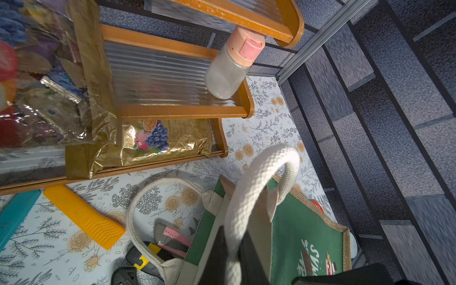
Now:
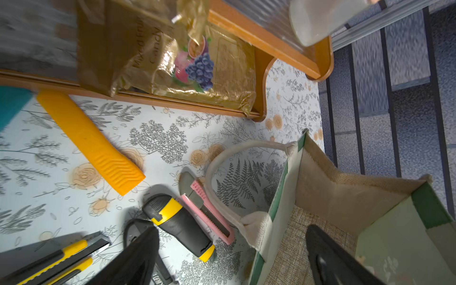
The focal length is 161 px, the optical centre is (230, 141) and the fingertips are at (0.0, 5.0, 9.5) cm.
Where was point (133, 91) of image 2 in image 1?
[107, 169]
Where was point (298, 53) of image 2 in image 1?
[219, 107]
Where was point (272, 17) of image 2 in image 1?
[188, 94]
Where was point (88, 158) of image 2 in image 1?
[80, 226]
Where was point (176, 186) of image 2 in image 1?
[153, 233]
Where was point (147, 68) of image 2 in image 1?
[114, 150]
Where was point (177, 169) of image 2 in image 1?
[154, 218]
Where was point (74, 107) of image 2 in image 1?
[68, 192]
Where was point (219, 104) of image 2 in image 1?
[180, 156]
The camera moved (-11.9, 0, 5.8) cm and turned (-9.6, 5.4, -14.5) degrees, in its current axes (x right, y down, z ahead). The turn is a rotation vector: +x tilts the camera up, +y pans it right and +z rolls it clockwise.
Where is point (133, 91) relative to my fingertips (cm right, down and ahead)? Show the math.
Match in image 1: (107, 169)
Lens distortion: small
Without the rotation = (107, 169) rotated by (9.6, -5.4, 14.5) degrees = (81, 107)
Shift in x = 81 - 133 = -52 px
Pixels from centre = 81 - 230 = -149 px
Depth = (focal length · move right - pixels from centre · move ahead) / shift = (161 · (-11.9) - (-149) · 5.8) / (-52) = (-1915.9 - (-864.2)) / (-52) = -1051.7 / (-52) = 20.2 cm
Right of the camera ≈ -12.2 cm
Down from the camera ≈ -5.9 cm
From the fingertips = (right, down, depth) - fingertips = (-12.2, -5.9, 20.2) - (0.0, 5.0, 9.5) = (-12.2, -10.9, 10.7) cm
Would the fingertips close on that exact spot? no
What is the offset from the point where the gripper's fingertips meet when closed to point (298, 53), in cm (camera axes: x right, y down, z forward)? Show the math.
Match in image 1: (219, 107)
Lens distortion: small
Without the rotation = (219, 107) rotated by (9.6, -5.4, 14.5) degrees = (216, 74)
Shift in x = 216 - 298 = -82 px
Pixels from centre = 216 - 230 = -14 px
Depth = (focal length · move right - pixels from centre · move ahead) / shift = (161 · (-11.9) - (-14) · 5.8) / (-82) = (-1915.9 - (-81.2)) / (-82) = -1834.7 / (-82) = 22.4 cm
Right of the camera ≈ 9.5 cm
Down from the camera ≈ -11.6 cm
From the fingertips = (right, down, depth) - fingertips = (9.5, -11.6, 22.4) - (0.0, 5.0, 9.5) = (9.5, -16.6, 12.9) cm
Would the fingertips close on that exact spot? no
